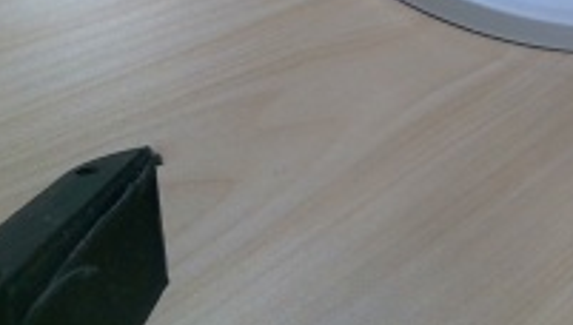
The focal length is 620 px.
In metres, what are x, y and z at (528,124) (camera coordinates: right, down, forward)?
(0.081, -0.013, 0.199)

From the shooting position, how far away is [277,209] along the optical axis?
0.175 meters

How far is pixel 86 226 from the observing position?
76 mm

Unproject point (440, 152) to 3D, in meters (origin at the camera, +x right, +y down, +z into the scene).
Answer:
(0.048, -0.003, 0.190)

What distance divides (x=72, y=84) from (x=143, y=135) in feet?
0.100

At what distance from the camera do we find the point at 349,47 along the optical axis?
0.707 feet

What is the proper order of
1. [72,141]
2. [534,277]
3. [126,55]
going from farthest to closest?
1. [126,55]
2. [72,141]
3. [534,277]

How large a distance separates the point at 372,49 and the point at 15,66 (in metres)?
0.115

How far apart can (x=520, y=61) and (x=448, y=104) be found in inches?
1.52

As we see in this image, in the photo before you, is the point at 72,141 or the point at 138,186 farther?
the point at 72,141

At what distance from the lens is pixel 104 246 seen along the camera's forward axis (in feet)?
0.257

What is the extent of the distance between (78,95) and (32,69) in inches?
0.72

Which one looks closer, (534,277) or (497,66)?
(534,277)

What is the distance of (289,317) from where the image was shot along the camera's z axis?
0.513 feet

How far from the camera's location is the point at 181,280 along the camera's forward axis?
0.161m

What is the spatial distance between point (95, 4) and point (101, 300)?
166 millimetres

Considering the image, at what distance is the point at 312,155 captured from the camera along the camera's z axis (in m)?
0.187

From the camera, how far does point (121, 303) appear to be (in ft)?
0.273

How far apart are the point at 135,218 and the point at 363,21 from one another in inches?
6.25

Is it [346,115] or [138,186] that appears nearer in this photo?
[138,186]

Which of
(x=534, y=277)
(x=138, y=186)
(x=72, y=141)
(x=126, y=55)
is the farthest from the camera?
(x=126, y=55)

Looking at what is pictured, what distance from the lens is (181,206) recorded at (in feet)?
0.572

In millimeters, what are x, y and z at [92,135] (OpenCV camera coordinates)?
(-55, -8, 187)
